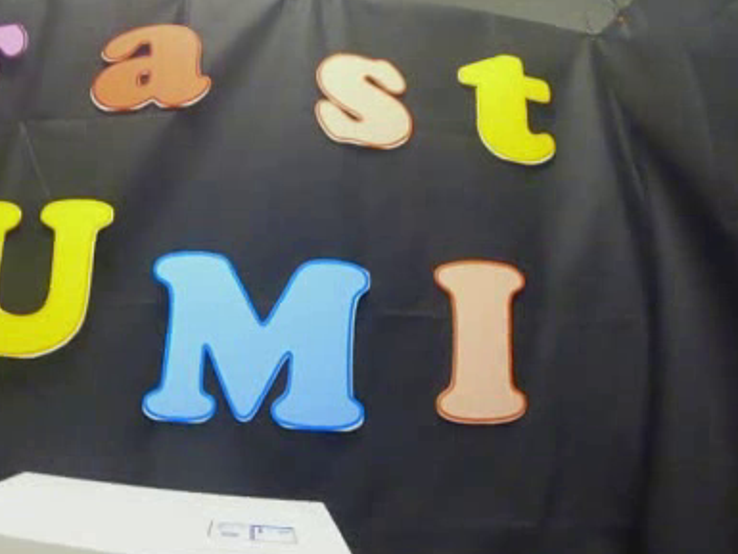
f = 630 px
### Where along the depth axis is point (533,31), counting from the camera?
About 132.8 cm.

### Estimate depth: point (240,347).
About 94.2 cm.

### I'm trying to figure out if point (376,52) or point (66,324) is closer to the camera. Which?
Point (66,324).

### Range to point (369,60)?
About 119.8 cm.

